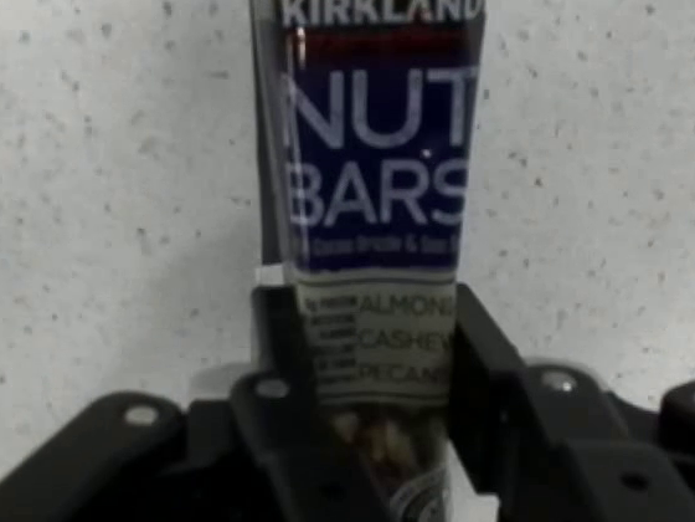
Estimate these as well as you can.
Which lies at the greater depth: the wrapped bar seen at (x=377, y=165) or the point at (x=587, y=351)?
point at (x=587, y=351)
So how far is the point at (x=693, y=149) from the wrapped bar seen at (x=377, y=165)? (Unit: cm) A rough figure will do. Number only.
11
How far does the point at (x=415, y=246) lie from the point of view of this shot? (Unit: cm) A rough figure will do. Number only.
14
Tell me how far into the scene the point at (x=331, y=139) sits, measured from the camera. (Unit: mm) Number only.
133
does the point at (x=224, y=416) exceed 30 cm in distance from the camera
No.
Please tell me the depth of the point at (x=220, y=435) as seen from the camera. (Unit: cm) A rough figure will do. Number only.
12
